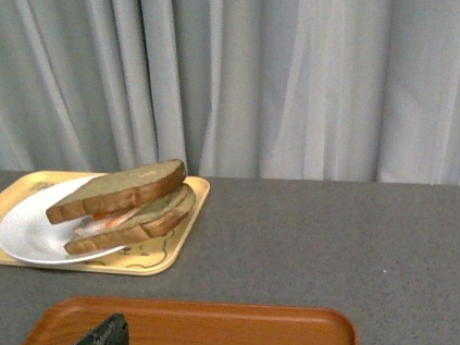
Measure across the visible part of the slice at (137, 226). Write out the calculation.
Physical size: about 14.1 cm
Opposite edges: (81, 254), (194, 199)
Apparent size = sqrt((194 - 81)^2 + (254 - 199)^2) = 126 px
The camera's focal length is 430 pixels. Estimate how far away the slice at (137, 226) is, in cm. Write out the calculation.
Distance from the camera = focal length * physical size / apparent size = 430 * 14.1 / 126 = 48.1 cm
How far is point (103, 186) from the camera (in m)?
0.499
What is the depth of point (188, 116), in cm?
65.6
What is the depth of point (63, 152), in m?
0.709
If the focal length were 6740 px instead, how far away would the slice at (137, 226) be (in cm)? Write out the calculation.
Distance from the camera = focal length * physical size / apparent size = 6740 * 14.1 / 126 = 754.2 cm
